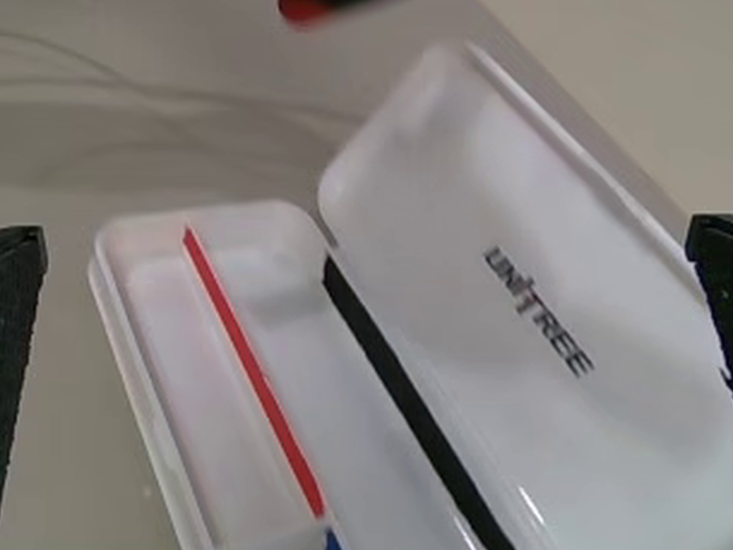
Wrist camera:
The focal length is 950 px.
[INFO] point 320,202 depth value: 36.9 centimetres.
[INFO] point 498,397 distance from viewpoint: 30.6 centimetres.
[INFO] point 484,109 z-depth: 33.7 centimetres.
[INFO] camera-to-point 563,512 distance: 28.5 centimetres.
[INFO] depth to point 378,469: 31.1 centimetres.
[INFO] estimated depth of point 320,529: 28.2 centimetres.
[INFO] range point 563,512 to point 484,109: 13.9 centimetres.
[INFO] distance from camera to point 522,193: 31.5 centimetres.
